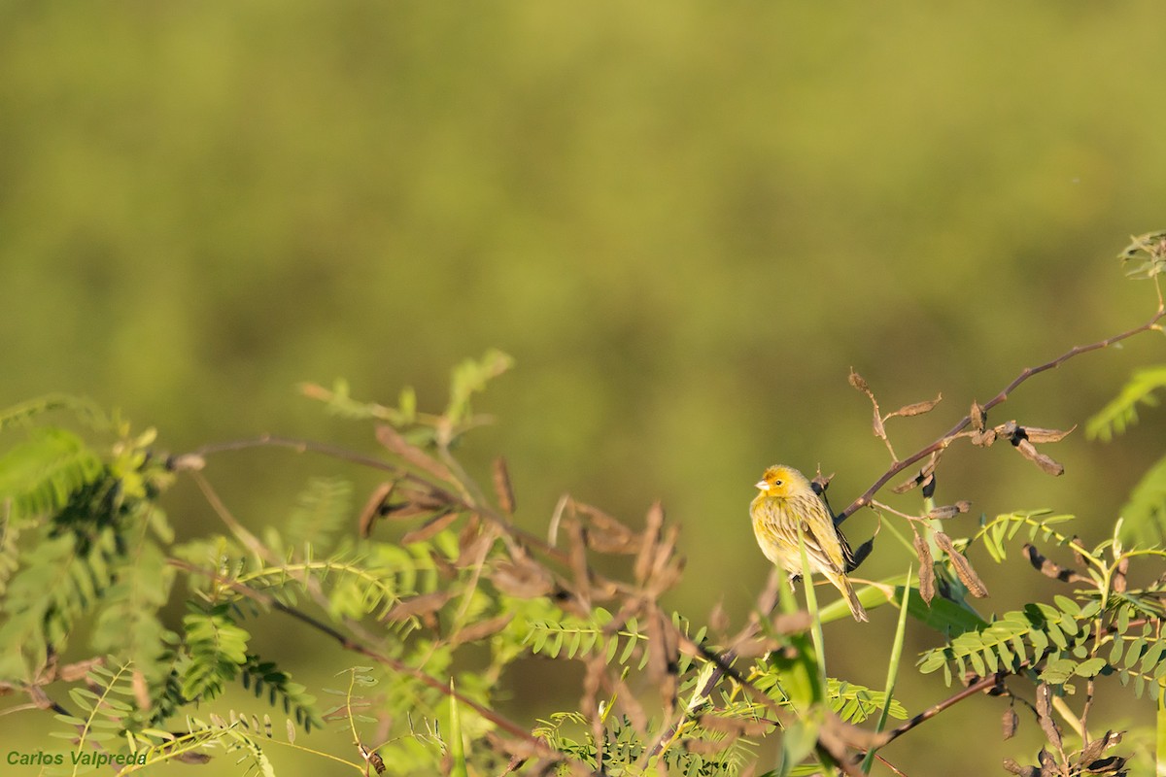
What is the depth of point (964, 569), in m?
11.085
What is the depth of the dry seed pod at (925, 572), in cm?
1104.9
